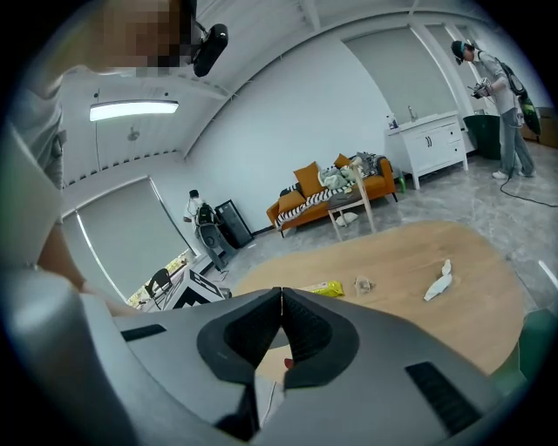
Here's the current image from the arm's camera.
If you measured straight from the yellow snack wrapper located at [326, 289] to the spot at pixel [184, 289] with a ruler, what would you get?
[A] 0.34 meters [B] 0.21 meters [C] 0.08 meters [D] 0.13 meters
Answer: A
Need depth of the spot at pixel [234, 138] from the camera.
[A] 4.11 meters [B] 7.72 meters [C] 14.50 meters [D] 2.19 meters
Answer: D
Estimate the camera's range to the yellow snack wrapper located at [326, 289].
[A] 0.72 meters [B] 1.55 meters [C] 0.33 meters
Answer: C
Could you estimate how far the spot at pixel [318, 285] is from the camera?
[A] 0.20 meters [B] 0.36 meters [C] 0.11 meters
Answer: B
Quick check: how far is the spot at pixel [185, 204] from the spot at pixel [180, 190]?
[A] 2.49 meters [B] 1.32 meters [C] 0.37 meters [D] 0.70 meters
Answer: C
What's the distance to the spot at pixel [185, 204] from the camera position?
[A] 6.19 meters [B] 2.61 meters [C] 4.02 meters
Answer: B
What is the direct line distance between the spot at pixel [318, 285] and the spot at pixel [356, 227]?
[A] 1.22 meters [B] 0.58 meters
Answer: A
